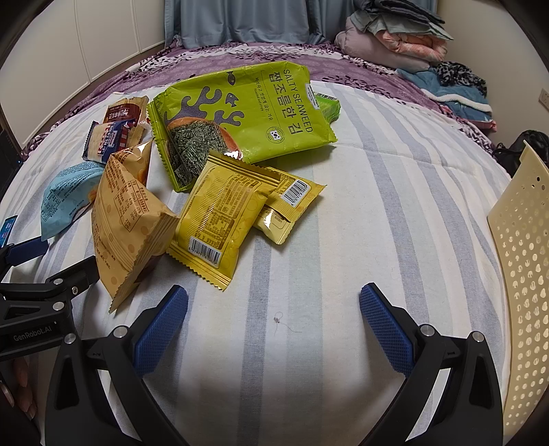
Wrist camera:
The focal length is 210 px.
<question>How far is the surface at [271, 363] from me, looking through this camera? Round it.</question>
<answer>That's 0.09 m.</answer>
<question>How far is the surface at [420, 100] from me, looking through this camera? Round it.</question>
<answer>That's 0.59 m.</answer>
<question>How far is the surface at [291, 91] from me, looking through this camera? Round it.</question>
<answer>That's 0.15 m.</answer>
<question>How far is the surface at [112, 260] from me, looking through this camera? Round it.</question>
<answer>That's 0.10 m.</answer>
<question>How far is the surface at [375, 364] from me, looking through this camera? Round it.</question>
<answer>That's 0.08 m.</answer>
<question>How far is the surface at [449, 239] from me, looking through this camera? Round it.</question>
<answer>That's 0.13 m.</answer>
